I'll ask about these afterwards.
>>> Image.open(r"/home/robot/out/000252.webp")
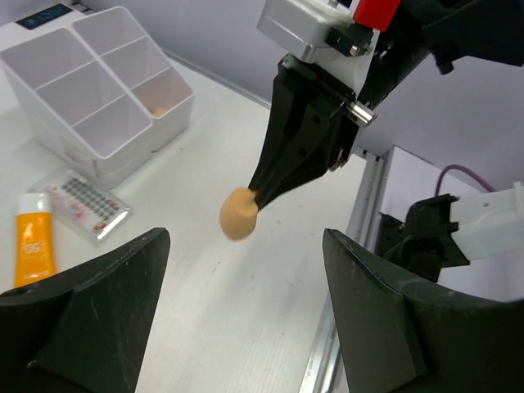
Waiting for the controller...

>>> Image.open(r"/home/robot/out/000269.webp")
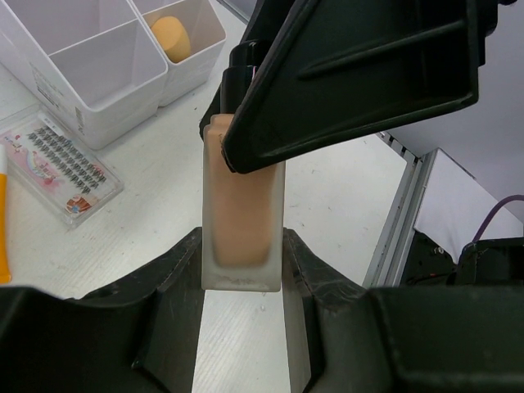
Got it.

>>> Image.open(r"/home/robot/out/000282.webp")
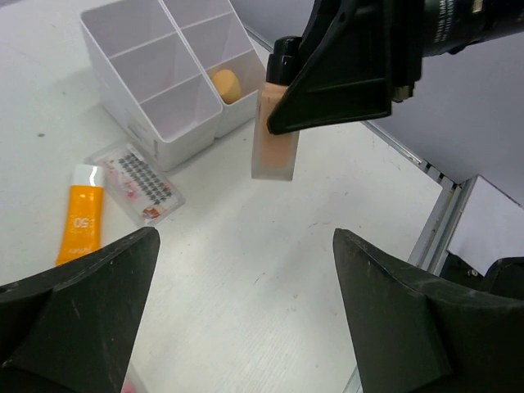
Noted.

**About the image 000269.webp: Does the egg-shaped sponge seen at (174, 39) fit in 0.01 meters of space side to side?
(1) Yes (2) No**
2

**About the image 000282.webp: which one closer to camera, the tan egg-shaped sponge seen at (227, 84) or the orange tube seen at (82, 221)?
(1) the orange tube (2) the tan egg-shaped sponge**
1

